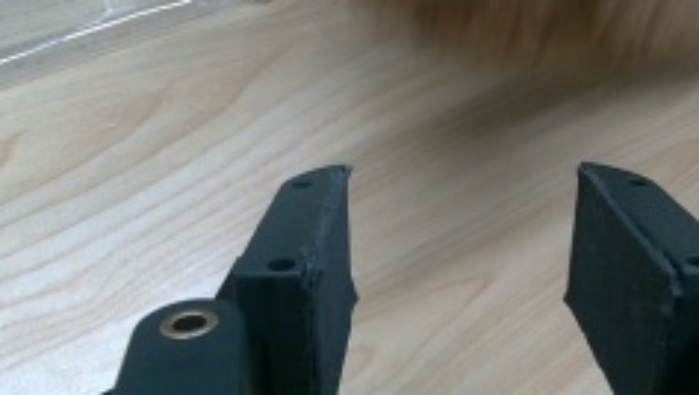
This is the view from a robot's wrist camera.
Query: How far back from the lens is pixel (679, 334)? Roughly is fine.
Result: approximately 76 millimetres
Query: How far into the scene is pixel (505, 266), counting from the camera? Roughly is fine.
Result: approximately 212 millimetres
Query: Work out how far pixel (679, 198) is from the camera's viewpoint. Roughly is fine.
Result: approximately 242 millimetres
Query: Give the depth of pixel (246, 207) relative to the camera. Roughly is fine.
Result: approximately 219 millimetres
